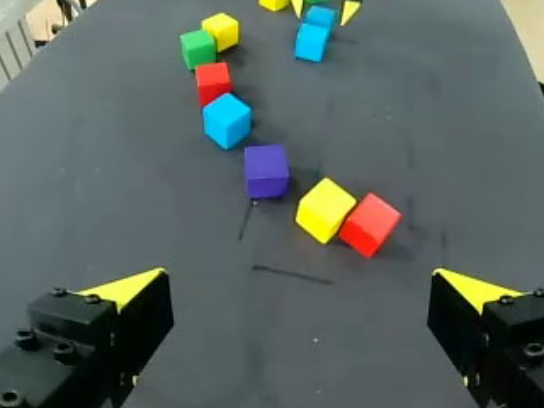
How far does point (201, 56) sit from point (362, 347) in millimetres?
308

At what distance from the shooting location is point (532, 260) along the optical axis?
0.855 ft

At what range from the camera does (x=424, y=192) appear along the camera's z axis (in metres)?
0.29

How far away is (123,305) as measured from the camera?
87 millimetres

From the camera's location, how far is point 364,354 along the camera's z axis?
227mm

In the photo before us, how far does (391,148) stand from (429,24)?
10.61 inches

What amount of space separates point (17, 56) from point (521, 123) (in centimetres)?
91.0

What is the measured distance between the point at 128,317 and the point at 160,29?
1.335 ft

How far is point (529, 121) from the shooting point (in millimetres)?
350

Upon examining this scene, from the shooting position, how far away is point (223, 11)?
423 mm

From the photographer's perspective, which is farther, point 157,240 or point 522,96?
point 522,96

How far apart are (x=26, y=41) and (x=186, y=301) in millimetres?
718

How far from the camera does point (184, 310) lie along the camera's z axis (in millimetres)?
239

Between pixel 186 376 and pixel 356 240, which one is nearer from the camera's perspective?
pixel 186 376

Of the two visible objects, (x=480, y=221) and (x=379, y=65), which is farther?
(x=379, y=65)

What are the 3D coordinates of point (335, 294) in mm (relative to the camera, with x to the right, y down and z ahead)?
(44, 66, 249)

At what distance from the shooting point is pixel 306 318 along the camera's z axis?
0.24 metres

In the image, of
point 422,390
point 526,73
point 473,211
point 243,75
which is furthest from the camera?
point 526,73

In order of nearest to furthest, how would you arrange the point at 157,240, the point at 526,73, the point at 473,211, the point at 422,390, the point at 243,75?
1. the point at 422,390
2. the point at 157,240
3. the point at 473,211
4. the point at 243,75
5. the point at 526,73

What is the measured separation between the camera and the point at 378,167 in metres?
0.31

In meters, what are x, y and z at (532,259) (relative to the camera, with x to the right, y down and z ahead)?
(0.232, 0.060, 0.261)

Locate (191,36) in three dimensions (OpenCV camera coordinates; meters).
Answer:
(-0.089, -0.172, 0.343)

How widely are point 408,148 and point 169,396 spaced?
11.43 inches
